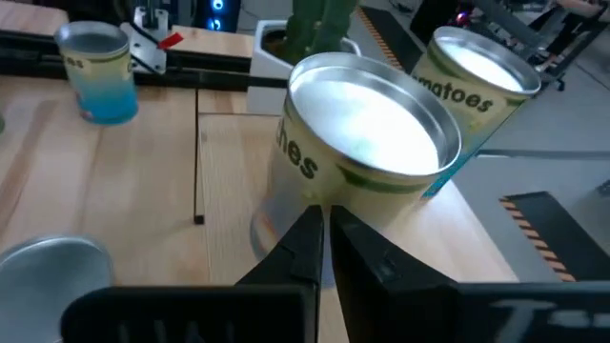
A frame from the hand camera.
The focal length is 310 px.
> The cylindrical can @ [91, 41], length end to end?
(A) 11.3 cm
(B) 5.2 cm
A
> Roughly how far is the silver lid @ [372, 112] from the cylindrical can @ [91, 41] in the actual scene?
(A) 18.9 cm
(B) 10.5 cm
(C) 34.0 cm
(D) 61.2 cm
C
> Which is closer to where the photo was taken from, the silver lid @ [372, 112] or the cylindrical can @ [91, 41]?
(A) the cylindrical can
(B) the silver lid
B
